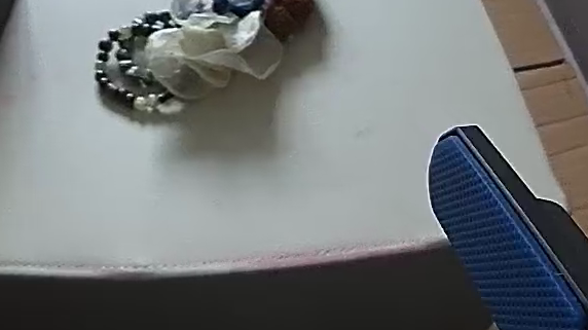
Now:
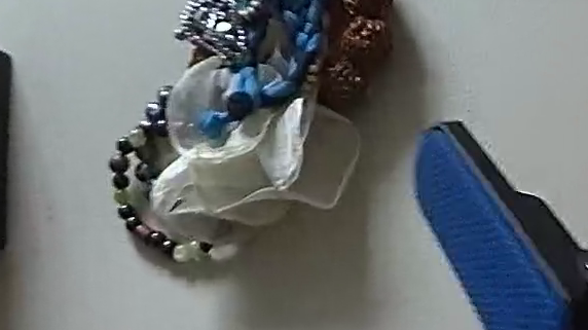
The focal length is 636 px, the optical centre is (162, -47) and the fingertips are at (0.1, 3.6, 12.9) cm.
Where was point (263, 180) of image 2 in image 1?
[223, 45]
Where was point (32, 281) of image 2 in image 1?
out of view
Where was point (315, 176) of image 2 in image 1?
[254, 57]
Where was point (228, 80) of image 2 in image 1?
[208, 0]
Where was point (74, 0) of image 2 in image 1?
out of view
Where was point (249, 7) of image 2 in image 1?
out of view
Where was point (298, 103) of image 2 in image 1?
[255, 14]
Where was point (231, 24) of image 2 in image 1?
out of view
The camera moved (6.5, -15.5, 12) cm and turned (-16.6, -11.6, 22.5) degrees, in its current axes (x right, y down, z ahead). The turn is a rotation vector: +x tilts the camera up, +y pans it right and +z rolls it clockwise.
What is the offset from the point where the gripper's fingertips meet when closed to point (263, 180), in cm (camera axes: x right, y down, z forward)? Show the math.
Same point in image 1: (223, 45)
Lens distortion: significant, but it mostly cancels in the depth
Corrected for the turn = (223, 45) rotated by (16.6, 11.6, -22.5) degrees = (351, -195)
Shift in y = -195 - 180 = -375 px
Pixels from centre = -195 - (-47) = -148 px
Depth = (focal length × move down - pixels from centre × move ahead) / shift = (636 × (-15.5) - (-148) × 12) / (-375) = (-9858 - (-1776)) / (-375) = -8082 / (-375) = 21.6 cm
Right of the camera ≈ 3.6 cm
Down from the camera ≈ 8.1 cm
Offset = (right, down, depth) - fingertips = (3.6, 8.1, 21.6) - (0.1, 3.6, 12.9) = (3.5, 4.5, 8.7) cm
Is that point where the fingertips would close? no
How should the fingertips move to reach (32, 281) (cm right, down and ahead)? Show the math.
Same point in image 1: out of view, so can't triangulate
Estimated depth ≈ 27.6 cm
Right of the camera ≈ -6.3 cm
Down from the camera ≈ 16.0 cm
Offset = (right, down, depth) - fingertips = (-6.3, 16.0, 27.6) - (0.1, 3.6, 12.9) = (-6.4, 12.4, 14.7) cm
Is that point where the fingertips would close? no
